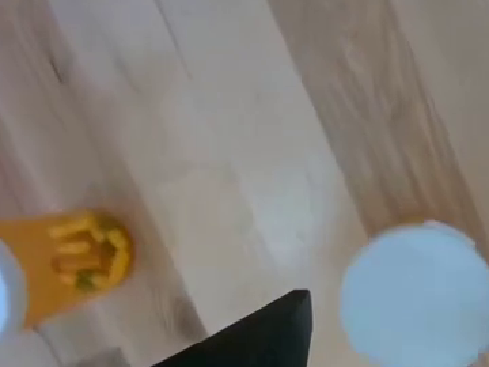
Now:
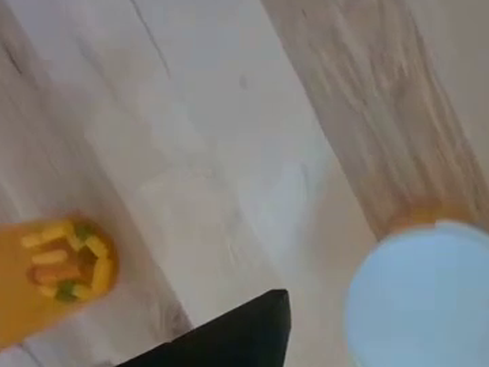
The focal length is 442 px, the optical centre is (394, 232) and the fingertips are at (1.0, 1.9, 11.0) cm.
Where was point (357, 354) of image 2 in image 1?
[353, 332]
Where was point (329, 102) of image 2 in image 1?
[335, 120]
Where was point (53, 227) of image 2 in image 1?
[79, 220]
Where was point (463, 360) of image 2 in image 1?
[441, 340]
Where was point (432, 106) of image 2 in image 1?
[426, 126]
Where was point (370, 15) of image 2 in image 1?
[374, 44]
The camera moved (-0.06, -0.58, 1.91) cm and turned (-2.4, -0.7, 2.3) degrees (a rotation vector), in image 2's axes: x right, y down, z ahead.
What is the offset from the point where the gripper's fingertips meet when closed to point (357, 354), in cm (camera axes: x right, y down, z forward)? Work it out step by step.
Same point in image 1: (353, 332)
Lens distortion: small
Without the rotation = (353, 332) rotated by (2.4, 0.7, -2.3) degrees = (362, 314)
Parallax in y = 314 - 354 = -40 px
Pixels from centre = 314 - 232 = 82 px
Depth = (focal length · move down - pixels from centre · move ahead) / parallax = (442 · (-0.58) - 82 · 1.91) / (-40) = (-256.36 - 156.62) / (-40) = -412.98 / (-40) = 10.3 cm
Right of the camera = (x - centre x) · depth / focal length = (357 - 394) · 10.3 / 442 = -0.9 cm
Down from the camera = (y - centre y) · depth / focal length = (354 - 232) · 10.3 / 442 = 2.8 cm
Offset = (right, down, depth) - fingertips = (-0.9, 2.8, 10.3) - (1.0, 1.9, 11.0) = (-1.9, 0.9, -0.7) cm
Between the fingers? yes
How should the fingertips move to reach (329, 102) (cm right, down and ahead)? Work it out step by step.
Same point in image 1: (335, 120)
Lens distortion: small
Without the rotation = (335, 120) rotated by (2.4, 0.7, -2.3) degrees = (335, 103)
Parallax in x = 335 - 329 = 6 px, too small to triangulate
Depth ≈ 16.1 cm
Right of the camera = (x - centre x) · depth / focal length = (329 - 394) · 16.1 / 442 = -2.4 cm
Down from the camera = (y - centre y) · depth / focal length = (102 - 232) · 16.1 / 442 = -4.7 cm
Offset = (right, down, depth) - fingertips = (-2.4, -4.7, 16.1) - (1.0, 1.9, 11.0) = (-3.4, -6.6, 5.1) cm
Between the fingers? no
